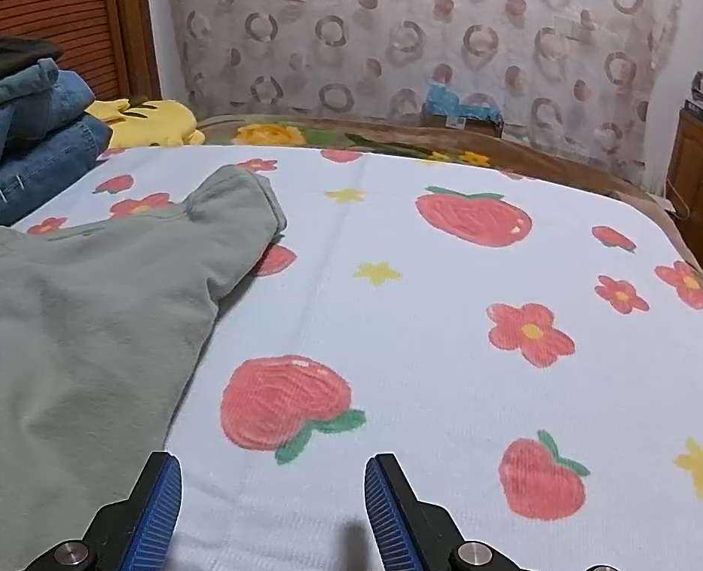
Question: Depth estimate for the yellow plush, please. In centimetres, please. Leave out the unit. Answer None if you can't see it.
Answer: 105.4

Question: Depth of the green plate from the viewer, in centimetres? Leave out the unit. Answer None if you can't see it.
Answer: None

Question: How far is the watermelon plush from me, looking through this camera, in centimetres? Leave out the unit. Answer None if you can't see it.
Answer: None

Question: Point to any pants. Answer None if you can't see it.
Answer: [35, 346]

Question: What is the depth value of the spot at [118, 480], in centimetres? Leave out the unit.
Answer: 12.5

